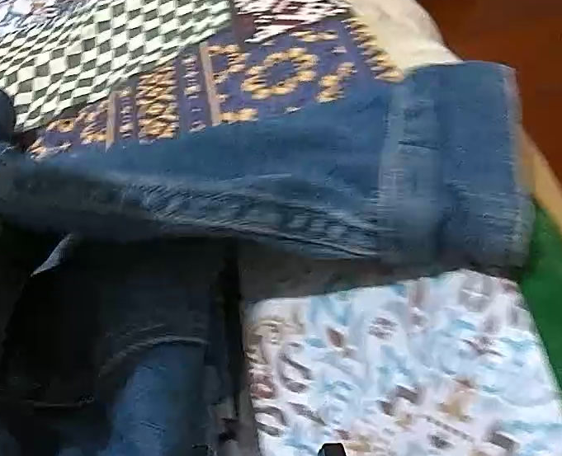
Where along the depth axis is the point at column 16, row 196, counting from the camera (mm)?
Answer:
153 mm.
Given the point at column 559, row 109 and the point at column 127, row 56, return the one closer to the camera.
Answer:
The point at column 127, row 56.
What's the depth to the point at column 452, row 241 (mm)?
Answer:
151 mm.
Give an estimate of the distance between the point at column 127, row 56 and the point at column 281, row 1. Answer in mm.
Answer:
125 mm.
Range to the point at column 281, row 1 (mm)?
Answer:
335 mm.
